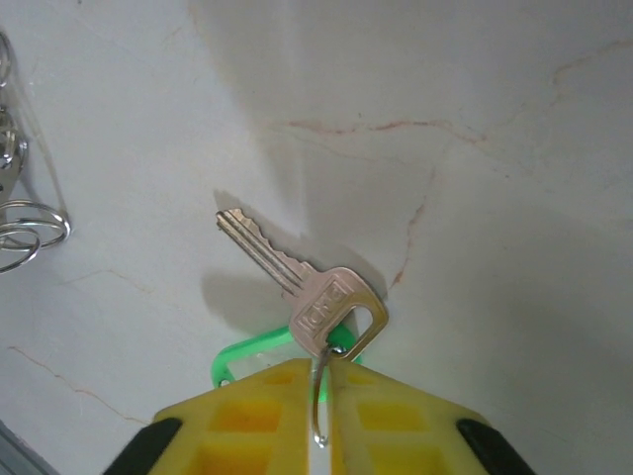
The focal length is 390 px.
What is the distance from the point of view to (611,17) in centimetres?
6.2

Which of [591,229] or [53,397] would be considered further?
[53,397]

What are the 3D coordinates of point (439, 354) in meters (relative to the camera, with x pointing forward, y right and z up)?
(0.092, 0.030, -0.028)

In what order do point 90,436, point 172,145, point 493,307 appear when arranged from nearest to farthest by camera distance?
point 493,307
point 172,145
point 90,436

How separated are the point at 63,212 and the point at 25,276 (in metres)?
0.047

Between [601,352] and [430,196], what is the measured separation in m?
0.046

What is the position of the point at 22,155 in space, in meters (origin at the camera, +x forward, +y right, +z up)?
(0.139, -0.106, 0.030)

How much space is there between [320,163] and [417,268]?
0.033m

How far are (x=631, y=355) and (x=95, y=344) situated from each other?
6.71 inches

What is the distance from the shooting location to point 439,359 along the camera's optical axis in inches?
3.62

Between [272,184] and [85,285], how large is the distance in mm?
95

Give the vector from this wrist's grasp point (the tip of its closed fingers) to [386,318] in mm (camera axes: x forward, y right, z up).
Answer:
(0, 16, 14)

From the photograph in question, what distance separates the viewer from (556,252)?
0.075m

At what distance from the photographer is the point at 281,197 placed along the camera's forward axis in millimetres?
98

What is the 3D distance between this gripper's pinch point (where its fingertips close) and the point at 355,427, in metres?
0.033

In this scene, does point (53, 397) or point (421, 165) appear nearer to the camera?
point (421, 165)

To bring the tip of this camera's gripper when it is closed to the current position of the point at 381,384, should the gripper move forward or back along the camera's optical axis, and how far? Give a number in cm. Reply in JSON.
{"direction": "back", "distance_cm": 1.8}

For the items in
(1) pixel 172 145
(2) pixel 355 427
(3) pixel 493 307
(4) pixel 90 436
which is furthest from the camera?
(4) pixel 90 436

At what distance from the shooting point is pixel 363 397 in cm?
7.1

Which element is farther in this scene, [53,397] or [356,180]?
[53,397]

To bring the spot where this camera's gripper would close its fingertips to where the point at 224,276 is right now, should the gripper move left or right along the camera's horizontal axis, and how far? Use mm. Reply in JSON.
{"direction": "left", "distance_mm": 28}

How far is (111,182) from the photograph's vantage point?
124 mm

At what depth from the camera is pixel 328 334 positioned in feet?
0.326

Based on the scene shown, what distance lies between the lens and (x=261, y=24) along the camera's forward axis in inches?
3.46

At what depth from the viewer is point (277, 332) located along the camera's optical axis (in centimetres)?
11.0

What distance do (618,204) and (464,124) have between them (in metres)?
0.031

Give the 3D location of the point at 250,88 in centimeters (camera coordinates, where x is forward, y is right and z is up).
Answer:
(9.4, -1.5, 3.6)
